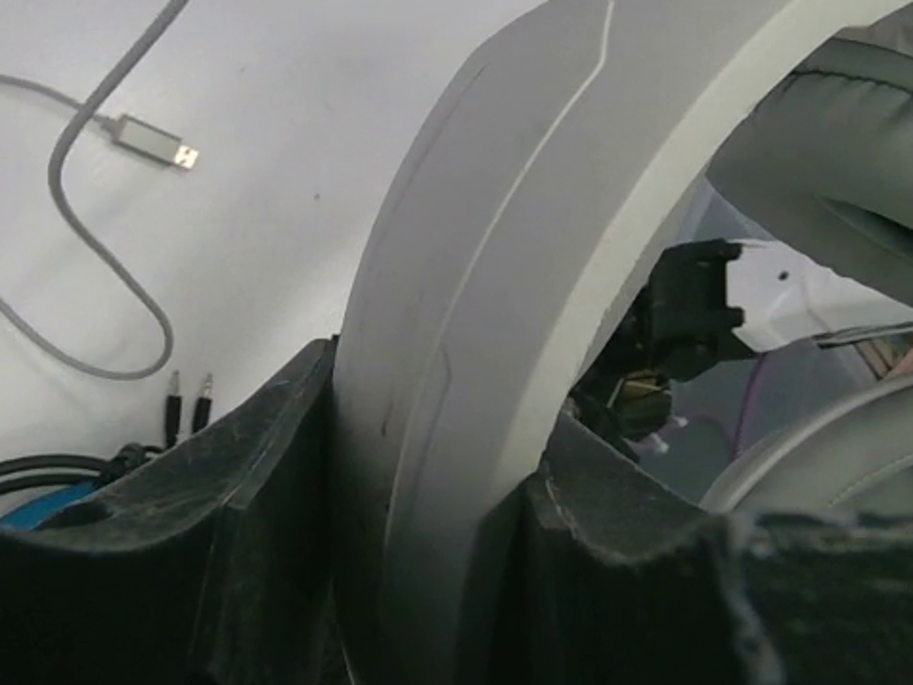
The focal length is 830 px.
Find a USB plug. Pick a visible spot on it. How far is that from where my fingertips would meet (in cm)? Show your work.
Where the fingertips would meet: pixel (421, 356), depth ≈ 14.9 cm
USB plug: pixel (152, 140), depth ≈ 48.1 cm
Forward = object depth − fingertip depth = 48.1 − 14.9 = 33.2 cm
Right of the fingertips ≈ -16.7 cm
Down from the fingertips ≈ -8.8 cm
Total distance = √(forward² + right² + down²) = √(33.2² + (-16.7)² + (-8.8)²) = 38.2 cm
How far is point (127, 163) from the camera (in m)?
0.474
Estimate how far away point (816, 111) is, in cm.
14.6
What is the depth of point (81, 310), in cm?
43.9
